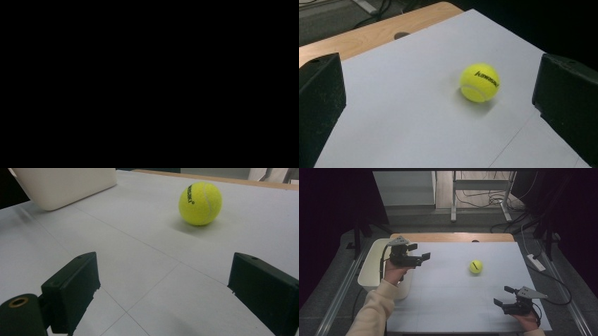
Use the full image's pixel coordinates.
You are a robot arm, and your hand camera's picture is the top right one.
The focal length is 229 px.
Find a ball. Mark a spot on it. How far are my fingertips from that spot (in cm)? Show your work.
Where the fingertips would meet: at (434, 75), depth: about 10.8 cm
Ball: at (480, 82), depth: about 36.2 cm
Forward = object depth - fingertip depth = 36.2 - 10.8 = 25.4 cm
Right of the fingertips: about 8.5 cm
Down from the fingertips: about 0.0 cm
Distance = sqrt(forward^2 + right^2 + down^2) = sqrt(25.4^2 + 8.5^2 + 0.0^2) = 26.8 cm
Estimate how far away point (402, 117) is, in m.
0.35
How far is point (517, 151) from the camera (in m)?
0.35
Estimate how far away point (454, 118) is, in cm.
37.0
